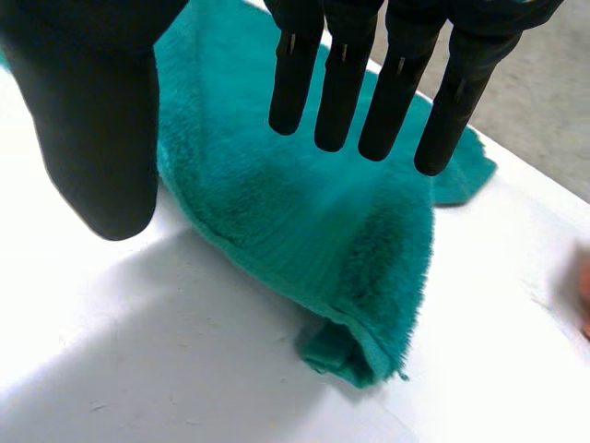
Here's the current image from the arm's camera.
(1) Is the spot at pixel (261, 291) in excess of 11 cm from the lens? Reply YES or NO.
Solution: YES.
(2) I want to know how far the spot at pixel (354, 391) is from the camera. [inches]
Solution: 5.9
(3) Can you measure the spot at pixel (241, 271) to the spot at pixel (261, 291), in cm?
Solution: 1.3
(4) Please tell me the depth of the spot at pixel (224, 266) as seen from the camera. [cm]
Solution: 16.5
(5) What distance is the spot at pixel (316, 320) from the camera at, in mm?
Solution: 164
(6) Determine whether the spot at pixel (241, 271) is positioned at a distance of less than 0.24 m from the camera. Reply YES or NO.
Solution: YES.
